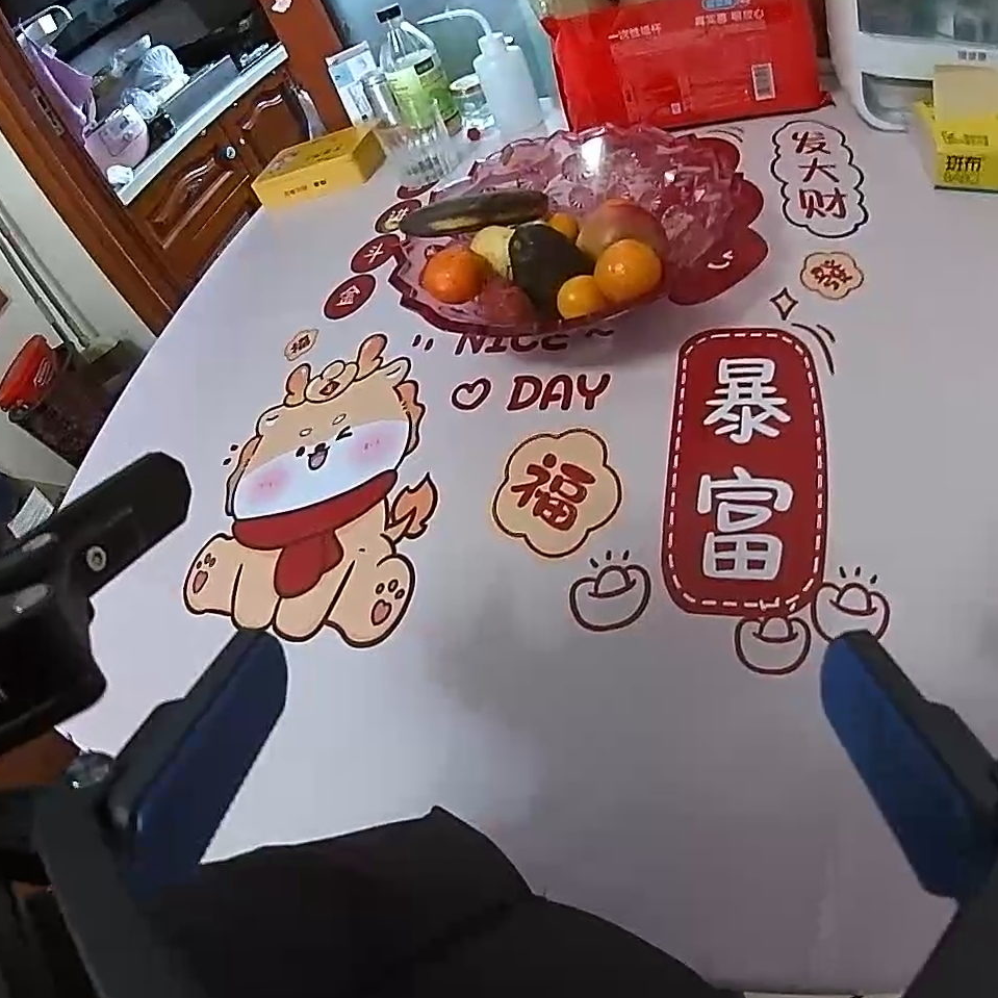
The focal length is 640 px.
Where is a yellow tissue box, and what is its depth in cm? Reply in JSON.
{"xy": [994, 123], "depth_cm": 42.0}
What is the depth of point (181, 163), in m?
1.39
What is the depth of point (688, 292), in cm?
47.0
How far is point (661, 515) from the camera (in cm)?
36.5
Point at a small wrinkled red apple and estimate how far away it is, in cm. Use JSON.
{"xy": [612, 222], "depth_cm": 44.0}
